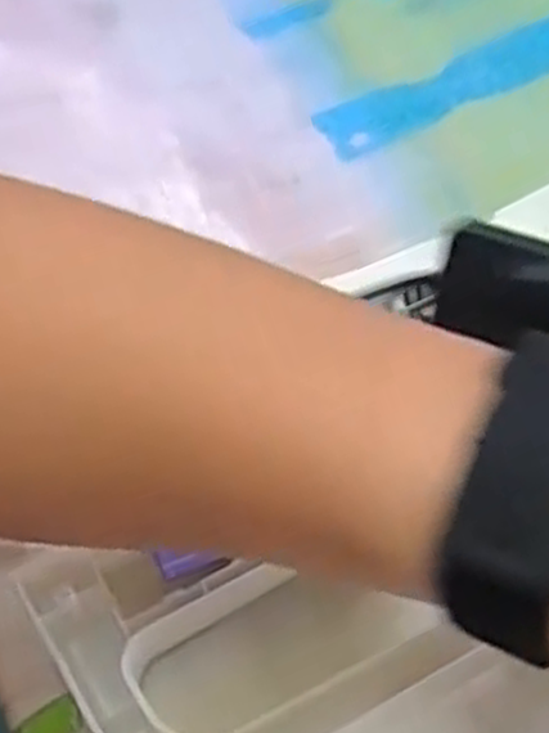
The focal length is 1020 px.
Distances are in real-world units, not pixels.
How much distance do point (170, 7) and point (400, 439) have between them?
1.152ft

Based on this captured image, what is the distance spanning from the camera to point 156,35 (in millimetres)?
465

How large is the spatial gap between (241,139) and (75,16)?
11.7cm

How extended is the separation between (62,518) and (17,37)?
0.32 meters

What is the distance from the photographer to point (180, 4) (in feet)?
1.54

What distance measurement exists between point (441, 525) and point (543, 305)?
0.06 meters

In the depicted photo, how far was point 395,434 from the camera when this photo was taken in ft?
0.56

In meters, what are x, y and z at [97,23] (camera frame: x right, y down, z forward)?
(-0.079, -0.155, 0.476)

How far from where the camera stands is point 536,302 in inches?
7.70

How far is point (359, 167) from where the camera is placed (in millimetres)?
406

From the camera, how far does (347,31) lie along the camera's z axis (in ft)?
1.50

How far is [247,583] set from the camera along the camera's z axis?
0.929 feet

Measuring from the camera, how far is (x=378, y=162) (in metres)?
0.41

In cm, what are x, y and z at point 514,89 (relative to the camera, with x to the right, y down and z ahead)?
(10.1, -11.6, 42.0)

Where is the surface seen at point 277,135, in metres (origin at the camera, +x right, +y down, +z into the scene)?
(0.002, -0.094, 0.419)

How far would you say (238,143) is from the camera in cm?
42.0

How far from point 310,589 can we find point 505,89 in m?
0.24
